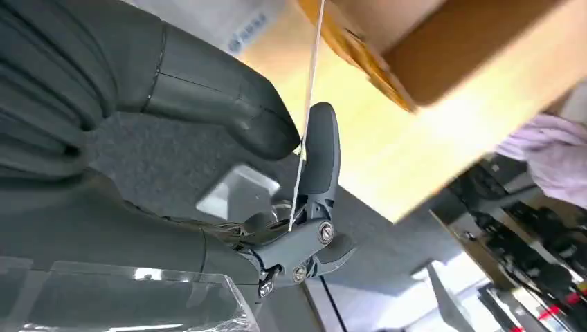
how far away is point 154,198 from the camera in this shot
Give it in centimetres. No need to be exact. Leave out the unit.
129

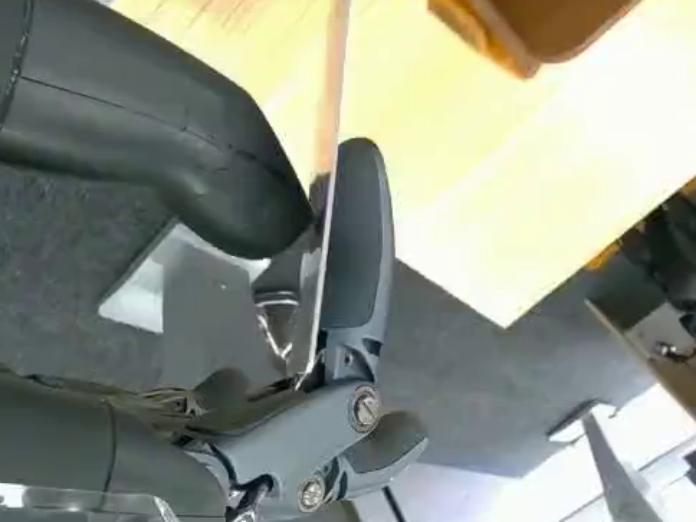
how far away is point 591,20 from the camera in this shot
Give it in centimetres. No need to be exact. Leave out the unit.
16

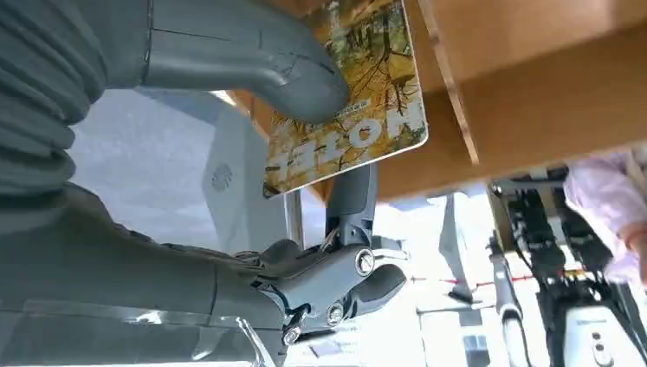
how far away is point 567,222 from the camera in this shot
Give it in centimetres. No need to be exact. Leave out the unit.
167

